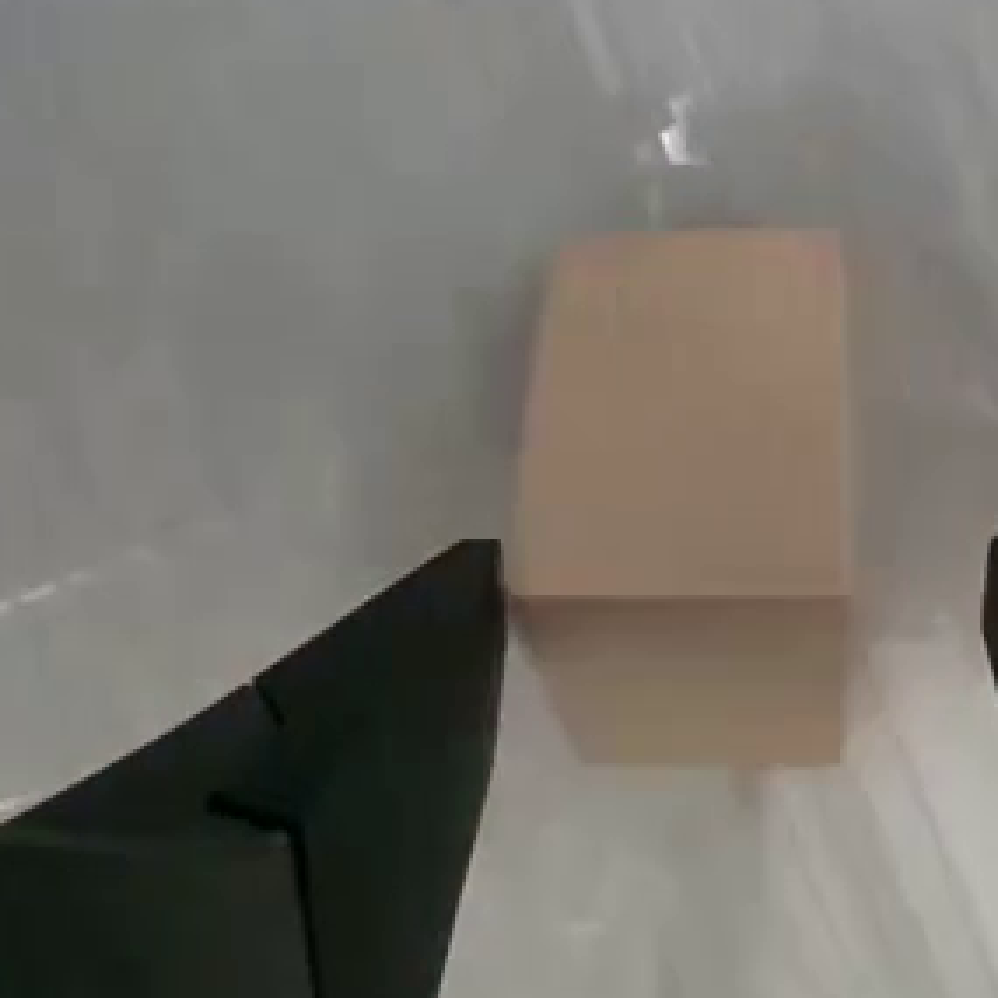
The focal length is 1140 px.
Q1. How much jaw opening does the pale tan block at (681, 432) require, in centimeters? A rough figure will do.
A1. ~3 cm.

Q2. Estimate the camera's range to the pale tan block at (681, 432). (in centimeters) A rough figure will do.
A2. ~11 cm.

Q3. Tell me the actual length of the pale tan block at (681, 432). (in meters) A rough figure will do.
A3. ~0.06 m.

